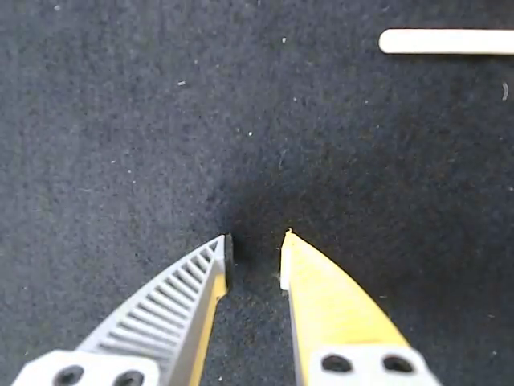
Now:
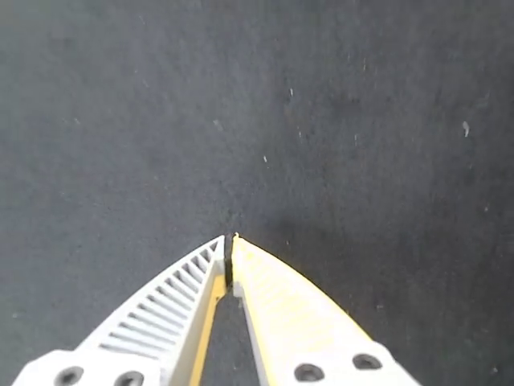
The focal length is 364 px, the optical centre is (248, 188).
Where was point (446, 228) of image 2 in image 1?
[463, 212]
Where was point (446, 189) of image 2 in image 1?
[470, 167]
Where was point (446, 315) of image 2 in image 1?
[451, 298]
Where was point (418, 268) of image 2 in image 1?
[428, 254]
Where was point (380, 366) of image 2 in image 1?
on the gripper
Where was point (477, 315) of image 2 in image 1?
[481, 297]
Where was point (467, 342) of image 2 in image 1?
[468, 321]
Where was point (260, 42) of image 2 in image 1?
out of view
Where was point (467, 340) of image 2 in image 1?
[468, 319]
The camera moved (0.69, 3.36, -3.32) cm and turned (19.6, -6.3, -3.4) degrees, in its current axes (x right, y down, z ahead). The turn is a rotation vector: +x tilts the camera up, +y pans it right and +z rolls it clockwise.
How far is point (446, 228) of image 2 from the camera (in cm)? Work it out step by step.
Same point in image 1: (463, 212)
Lens distortion: small
With the camera's turn undone = (463, 212) rotated by (-19.6, 6.3, 3.4) degrees = (540, 370)
Shift in y = 370 - 228 = 142 px
Pixels from centre = 370 - 188 = 182 px
Depth = (focal length * move down - pixels from centre * move ahead) / shift = (364 * 3.36 - 182 * (-3.32)) / 142 = (1223.04 - (-604.24)) / 142 = 1827.28 / 142 = 12.9 cm
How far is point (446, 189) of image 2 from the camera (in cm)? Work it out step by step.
Same point in image 1: (470, 167)
Lens distortion: small
With the camera's turn undone = (470, 167) rotated by (-19.6, 6.3, 3.4) degrees = (539, 315)
Shift in y = 315 - 189 = 126 px
Pixels from centre = 315 - 188 = 127 px
Depth = (focal length * move down - pixels from centre * move ahead) / shift = (364 * 3.36 - 127 * (-3.32)) / 126 = (1223.04 - (-421.64)) / 126 = 1644.68 / 126 = 13.1 cm
